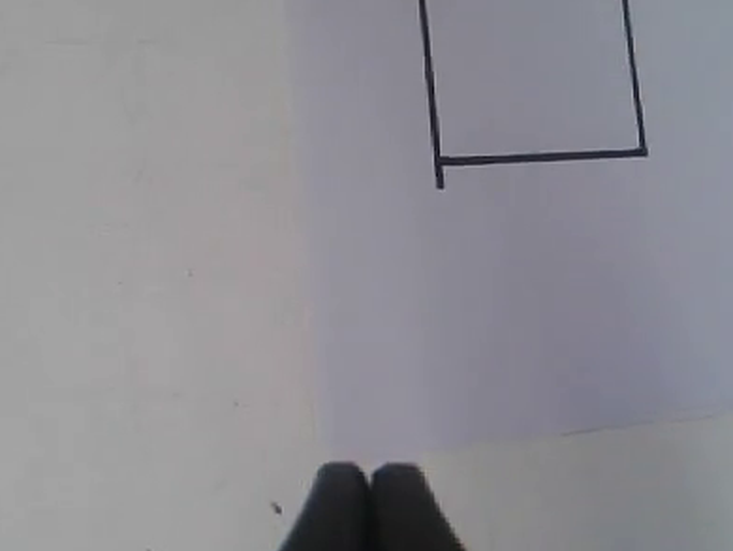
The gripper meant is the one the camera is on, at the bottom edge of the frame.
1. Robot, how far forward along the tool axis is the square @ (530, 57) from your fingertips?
approximately 23.9 cm
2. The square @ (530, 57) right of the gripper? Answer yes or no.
yes
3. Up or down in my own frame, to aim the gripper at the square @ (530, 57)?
up
